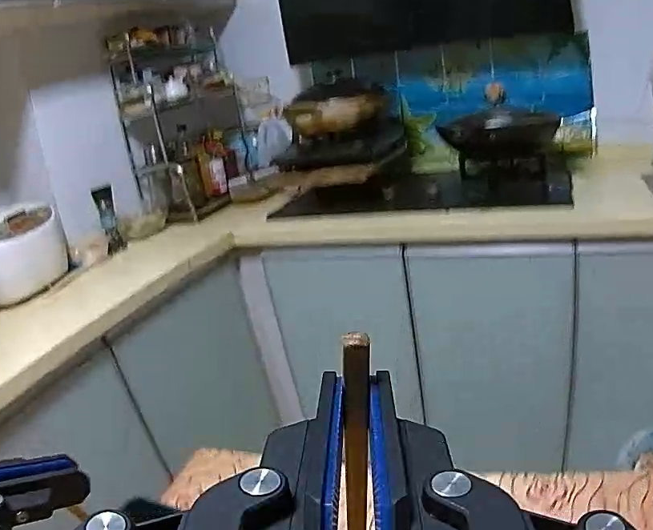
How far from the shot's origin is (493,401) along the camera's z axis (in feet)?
3.597

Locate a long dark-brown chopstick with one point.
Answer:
(354, 504)

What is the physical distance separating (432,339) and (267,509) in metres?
1.062

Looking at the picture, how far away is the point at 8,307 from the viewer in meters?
1.005

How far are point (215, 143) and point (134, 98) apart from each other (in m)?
0.313

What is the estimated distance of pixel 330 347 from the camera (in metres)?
1.231

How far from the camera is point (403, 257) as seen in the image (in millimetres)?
1046

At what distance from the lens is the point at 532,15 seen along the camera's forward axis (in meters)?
1.096

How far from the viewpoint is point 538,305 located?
0.958m

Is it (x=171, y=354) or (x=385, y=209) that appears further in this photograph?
(x=385, y=209)

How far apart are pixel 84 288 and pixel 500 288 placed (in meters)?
0.905

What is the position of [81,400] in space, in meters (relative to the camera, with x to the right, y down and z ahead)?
(-0.451, 0.246, 0.801)

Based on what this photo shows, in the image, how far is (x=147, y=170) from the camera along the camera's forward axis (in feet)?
4.487

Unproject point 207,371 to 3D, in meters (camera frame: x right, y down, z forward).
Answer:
(-0.286, 0.253, 1.134)

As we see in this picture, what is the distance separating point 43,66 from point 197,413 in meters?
0.983

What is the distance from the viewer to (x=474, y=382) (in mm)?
1097

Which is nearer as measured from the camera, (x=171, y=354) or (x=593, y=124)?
(x=171, y=354)
